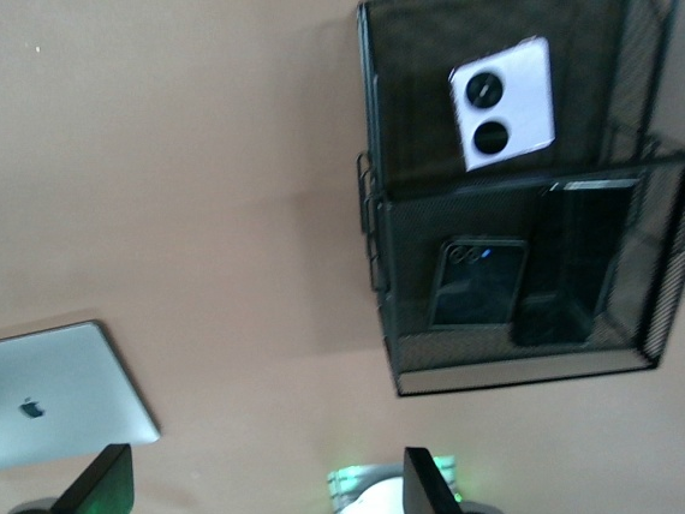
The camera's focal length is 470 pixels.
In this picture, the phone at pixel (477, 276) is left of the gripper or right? Right.
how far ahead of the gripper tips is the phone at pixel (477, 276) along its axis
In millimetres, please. 240 millimetres.
